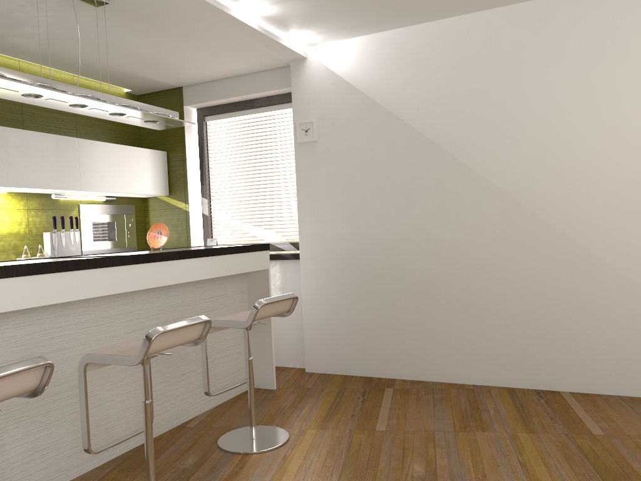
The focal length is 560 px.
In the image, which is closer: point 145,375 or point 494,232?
point 145,375

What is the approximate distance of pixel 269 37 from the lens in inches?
163

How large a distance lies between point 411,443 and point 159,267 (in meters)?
1.74

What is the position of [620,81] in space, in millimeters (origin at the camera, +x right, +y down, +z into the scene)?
(1986, -1052, 3680)

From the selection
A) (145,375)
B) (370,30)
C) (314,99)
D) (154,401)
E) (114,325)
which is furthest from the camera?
(314,99)

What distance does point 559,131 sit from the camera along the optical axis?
3851mm

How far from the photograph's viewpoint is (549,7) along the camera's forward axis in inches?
151

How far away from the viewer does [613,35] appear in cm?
369

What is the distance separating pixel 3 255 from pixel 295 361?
2510mm

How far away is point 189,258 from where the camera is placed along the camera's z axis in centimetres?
344

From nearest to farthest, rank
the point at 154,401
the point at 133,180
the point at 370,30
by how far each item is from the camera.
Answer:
the point at 154,401, the point at 370,30, the point at 133,180

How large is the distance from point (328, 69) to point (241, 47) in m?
0.74

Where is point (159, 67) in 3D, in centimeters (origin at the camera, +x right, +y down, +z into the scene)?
(-138, -147, 474)

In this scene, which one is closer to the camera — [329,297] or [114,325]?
[114,325]

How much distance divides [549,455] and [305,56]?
3.45m

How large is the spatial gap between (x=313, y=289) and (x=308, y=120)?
4.68 ft

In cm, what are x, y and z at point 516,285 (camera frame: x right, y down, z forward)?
(141, 33, 402)

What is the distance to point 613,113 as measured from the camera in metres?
3.71

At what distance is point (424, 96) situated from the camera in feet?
13.9

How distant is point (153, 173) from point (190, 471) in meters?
3.17

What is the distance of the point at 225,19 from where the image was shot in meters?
3.73

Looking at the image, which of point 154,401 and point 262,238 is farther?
point 262,238

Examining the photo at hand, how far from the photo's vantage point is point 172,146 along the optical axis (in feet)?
17.9
